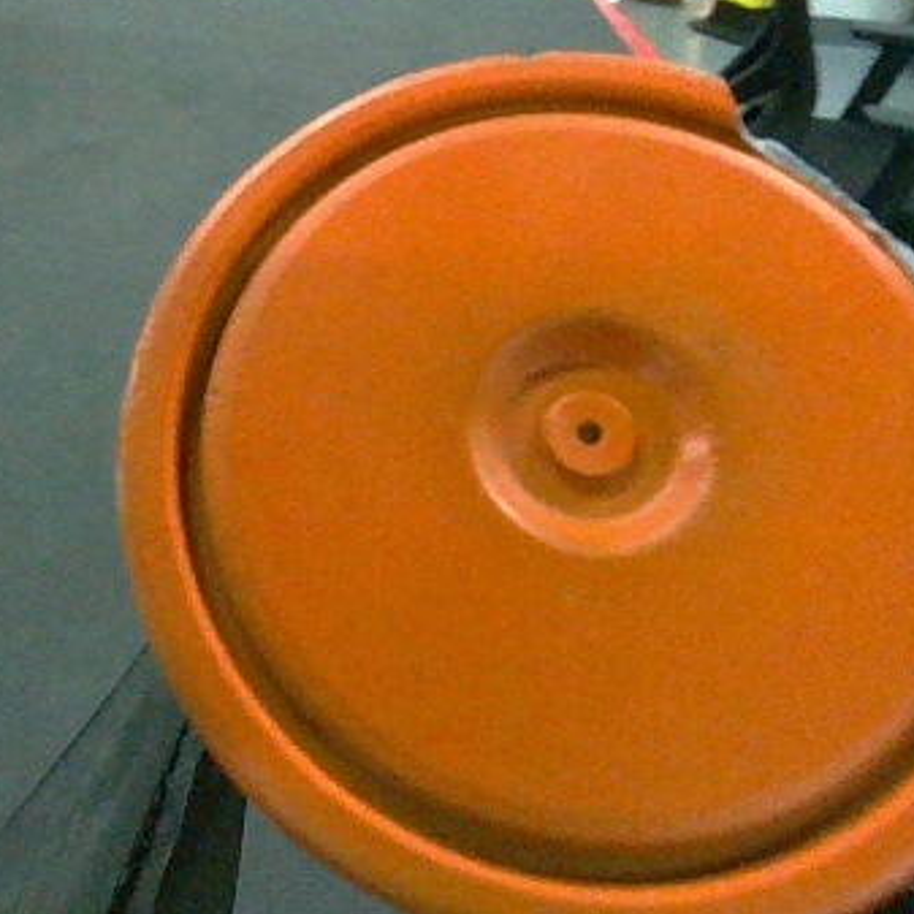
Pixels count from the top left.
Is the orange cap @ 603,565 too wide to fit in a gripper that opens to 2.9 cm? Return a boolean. True
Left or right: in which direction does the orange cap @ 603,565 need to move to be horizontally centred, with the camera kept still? Left.
